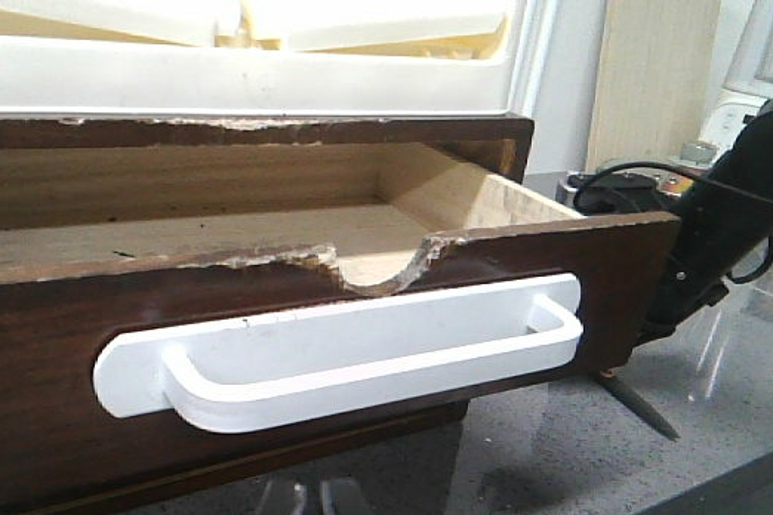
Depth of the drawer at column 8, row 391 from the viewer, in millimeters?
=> Approximately 220mm
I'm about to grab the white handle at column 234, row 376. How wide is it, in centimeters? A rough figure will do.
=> Approximately 4cm
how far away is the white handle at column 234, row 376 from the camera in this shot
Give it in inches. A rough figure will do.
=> Approximately 10in
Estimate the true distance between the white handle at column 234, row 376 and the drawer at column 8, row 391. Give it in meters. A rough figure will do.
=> Approximately 0.07m
